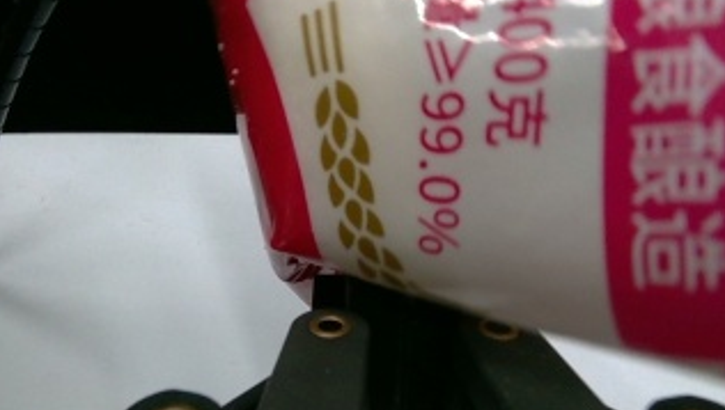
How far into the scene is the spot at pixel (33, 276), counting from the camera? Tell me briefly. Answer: Depth: 24.0 cm.
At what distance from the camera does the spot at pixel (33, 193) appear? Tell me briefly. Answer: Close to 29.0 cm.
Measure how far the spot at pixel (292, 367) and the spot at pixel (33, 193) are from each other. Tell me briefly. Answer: Looks like 29.8 cm.
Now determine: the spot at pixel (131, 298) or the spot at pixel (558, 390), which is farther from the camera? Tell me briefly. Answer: The farther one is the spot at pixel (131, 298).
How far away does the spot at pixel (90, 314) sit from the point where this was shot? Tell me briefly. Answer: Approximately 23.1 cm.
